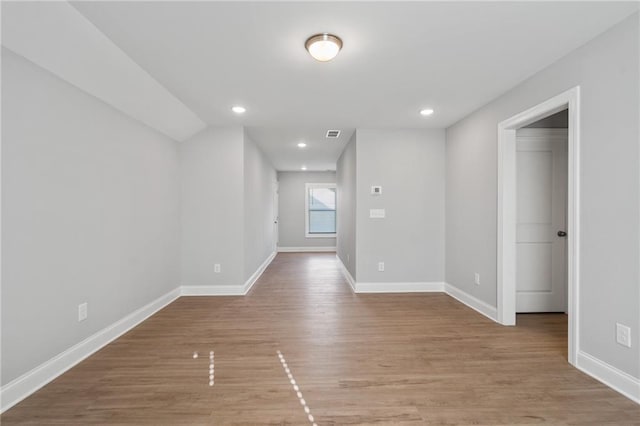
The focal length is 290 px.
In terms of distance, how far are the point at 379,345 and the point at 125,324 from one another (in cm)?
249

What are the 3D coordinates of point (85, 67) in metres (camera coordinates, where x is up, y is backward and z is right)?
(1.10, -2.17, -1.77)

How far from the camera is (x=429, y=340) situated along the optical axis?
2654 mm

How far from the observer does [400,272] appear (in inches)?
170

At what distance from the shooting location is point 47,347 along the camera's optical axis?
202 cm

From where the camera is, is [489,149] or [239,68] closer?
[239,68]

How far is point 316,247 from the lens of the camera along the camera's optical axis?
9086 millimetres

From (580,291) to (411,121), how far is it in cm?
265

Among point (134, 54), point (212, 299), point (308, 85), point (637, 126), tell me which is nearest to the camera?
point (637, 126)

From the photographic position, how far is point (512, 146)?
300cm

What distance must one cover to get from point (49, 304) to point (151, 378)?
2.89 feet

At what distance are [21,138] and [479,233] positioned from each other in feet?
13.8

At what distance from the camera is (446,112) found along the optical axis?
11.8 ft

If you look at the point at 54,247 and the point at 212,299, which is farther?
the point at 212,299

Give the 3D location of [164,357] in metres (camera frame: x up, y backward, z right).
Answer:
(-1.18, -2.36, -1.27)

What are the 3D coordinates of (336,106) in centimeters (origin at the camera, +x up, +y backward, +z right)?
(124, -335, 19)

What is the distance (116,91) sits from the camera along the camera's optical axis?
2.57 meters

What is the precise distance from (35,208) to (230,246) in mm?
2337

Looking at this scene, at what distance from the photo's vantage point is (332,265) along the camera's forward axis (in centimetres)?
655

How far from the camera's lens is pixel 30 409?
1.71 metres

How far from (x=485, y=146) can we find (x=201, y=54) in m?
3.07

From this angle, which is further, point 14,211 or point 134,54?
point 134,54

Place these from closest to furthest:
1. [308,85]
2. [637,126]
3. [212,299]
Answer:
[637,126] → [308,85] → [212,299]
